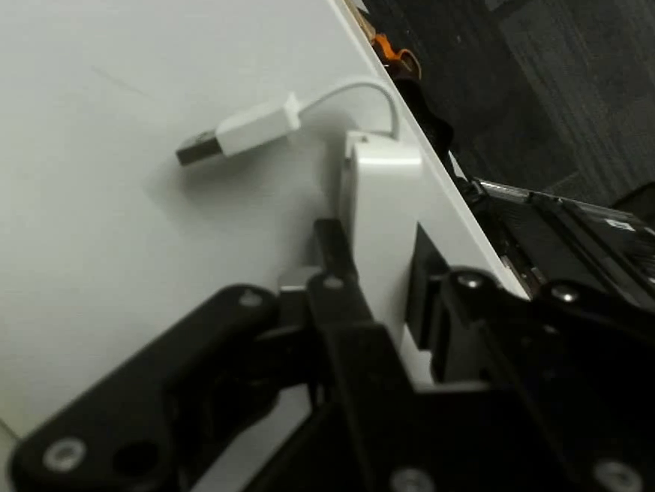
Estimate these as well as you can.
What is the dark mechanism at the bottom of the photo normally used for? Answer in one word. Gripping
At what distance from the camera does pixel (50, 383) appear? 0.171 meters.
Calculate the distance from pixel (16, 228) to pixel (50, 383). 0.051 meters.
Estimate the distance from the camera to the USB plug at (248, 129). 0.139 meters.
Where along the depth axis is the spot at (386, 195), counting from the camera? 0.148 meters.
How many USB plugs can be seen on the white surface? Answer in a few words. Just one
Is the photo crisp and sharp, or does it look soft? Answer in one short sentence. The photo looks somewhat soft and blurry.
